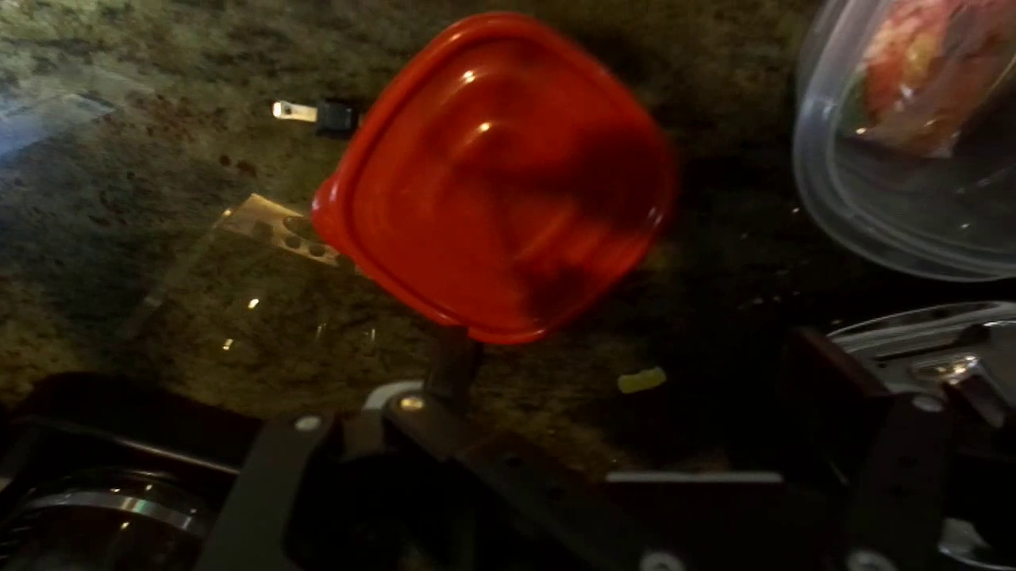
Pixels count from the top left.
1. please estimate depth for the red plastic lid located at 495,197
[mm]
The camera is 298 mm from the red plastic lid located at 495,197.
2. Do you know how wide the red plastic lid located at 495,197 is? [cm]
Close to 15.6 cm.
